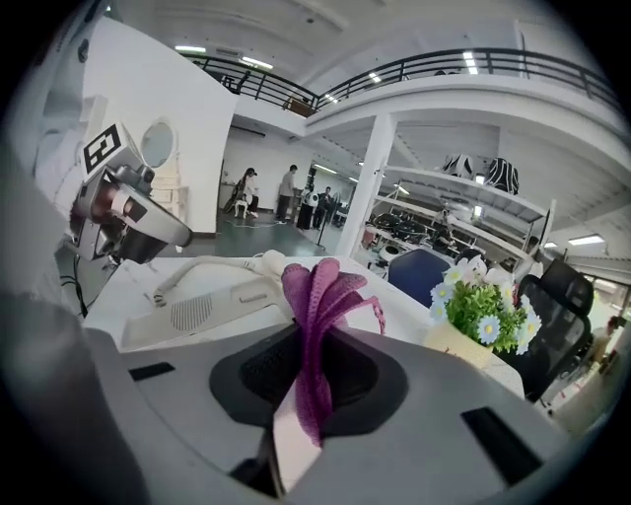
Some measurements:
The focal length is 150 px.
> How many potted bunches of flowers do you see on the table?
One
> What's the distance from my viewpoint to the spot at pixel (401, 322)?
1 ft
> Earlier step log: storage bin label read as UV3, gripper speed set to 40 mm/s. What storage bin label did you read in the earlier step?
UV3
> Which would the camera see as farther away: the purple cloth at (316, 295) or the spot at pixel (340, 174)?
The spot at pixel (340, 174)
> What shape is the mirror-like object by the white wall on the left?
It is oval.
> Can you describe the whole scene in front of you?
A purple, textured, folded item is at the gripper in front of a white table, which holds a pale corded object that looks like a telephone and a pot of flowers with green leaves. Another robotic device with a black-and-white square marker is on the left. Behind is a large white indoor space with people standing, shelves, chairs and an upper level with a dark railing.
